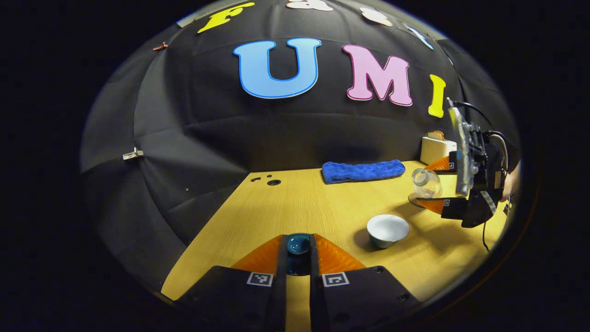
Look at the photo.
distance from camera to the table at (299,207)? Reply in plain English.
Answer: That's 37.7 centimeters.
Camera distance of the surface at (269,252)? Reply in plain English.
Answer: Approximately 10.4 centimeters.
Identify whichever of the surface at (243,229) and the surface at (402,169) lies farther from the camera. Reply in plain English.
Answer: The surface at (402,169) is the more distant one.
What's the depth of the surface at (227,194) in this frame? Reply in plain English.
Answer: The depth is 62.8 centimeters.
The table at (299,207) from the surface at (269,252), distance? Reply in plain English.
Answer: The distance is about 27.7 centimeters.
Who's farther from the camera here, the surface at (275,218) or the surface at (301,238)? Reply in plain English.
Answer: I'd go with the surface at (275,218).
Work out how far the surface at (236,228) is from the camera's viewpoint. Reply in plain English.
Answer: Estimated at 29.1 centimeters.
